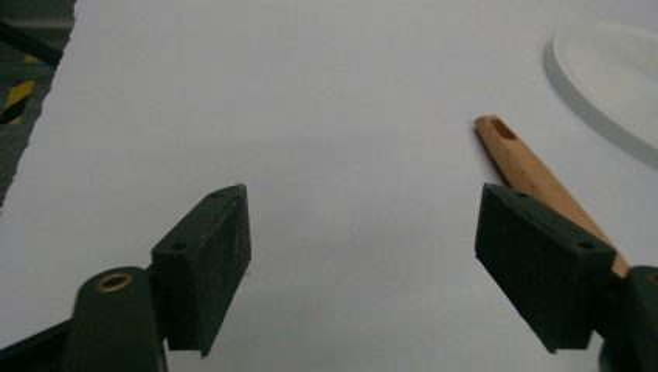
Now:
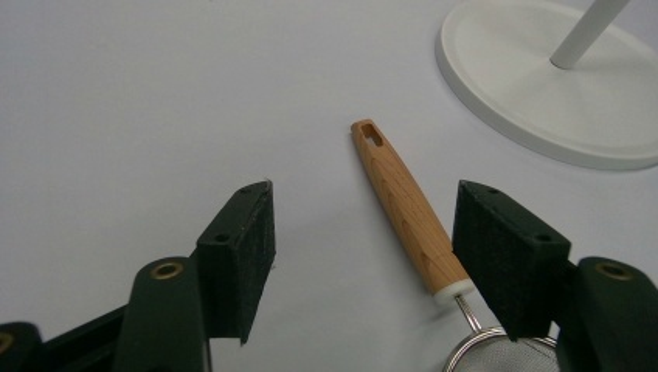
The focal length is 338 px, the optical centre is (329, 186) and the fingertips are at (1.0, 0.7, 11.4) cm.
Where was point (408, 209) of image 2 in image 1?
[555, 201]
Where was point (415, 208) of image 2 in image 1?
[564, 201]
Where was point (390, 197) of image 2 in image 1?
[533, 188]
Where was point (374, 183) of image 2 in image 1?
[508, 174]
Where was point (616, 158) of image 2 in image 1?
out of view
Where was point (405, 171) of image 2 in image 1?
[543, 166]
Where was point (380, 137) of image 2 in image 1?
[511, 131]
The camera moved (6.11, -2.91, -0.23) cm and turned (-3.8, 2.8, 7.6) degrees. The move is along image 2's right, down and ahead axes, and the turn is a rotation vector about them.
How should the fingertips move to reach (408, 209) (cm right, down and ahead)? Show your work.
Match in image 1: (555, 201)
Lens distortion: small
With the camera's turn undone = (555, 201) rotated by (3.8, -2.8, -7.6) degrees = (531, 150)
Parallax in x = 531 - 408 = 123 px
Pixels from centre = 531 - 329 = 202 px
Depth = (focal length * move right - pixels from centre * move ahead) / parallax = (338 * 6.11 - 202 * (-0.23)) / 123 = (2065.18 - (-46.46)) / 123 = 2111.64 / 123 = 17.2 cm
Right of the camera = (x - centre x) * depth / focal length = (408 - 329) * 17.2 / 338 = 4.0 cm
Down from the camera = (y - centre y) * depth / focal length = (209 - 186) * 17.2 / 338 = 1.2 cm
Offset = (right, down, depth) - fingertips = (4.0, 1.2, 17.2) - (1.0, 0.7, 11.4) = (3.0, 0.5, 5.8) cm
If I closed now, would that point be between the fingertips? no
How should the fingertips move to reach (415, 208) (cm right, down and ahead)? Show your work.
Match in image 1: (564, 201)
Lens distortion: small
With the camera's turn undone = (564, 201) rotated by (3.8, -2.8, -7.6) degrees = (539, 149)
Parallax in x = 539 - 415 = 124 px
Pixels from centre = 539 - 329 = 210 px
Depth = (focal length * move right - pixels from centre * move ahead) / parallax = (338 * 6.11 - 210 * (-0.23)) / 124 = (2065.18 - (-48.3)) / 124 = 2113.48 / 124 = 17.0 cm
Right of the camera = (x - centre x) * depth / focal length = (415 - 329) * 17.0 / 338 = 4.3 cm
Down from the camera = (y - centre y) * depth / focal length = (208 - 186) * 17.0 / 338 = 1.1 cm
Offset = (right, down, depth) - fingertips = (4.3, 1.1, 17.0) - (1.0, 0.7, 11.4) = (3.3, 0.4, 5.6) cm
If I closed now, would that point be between the fingertips? no
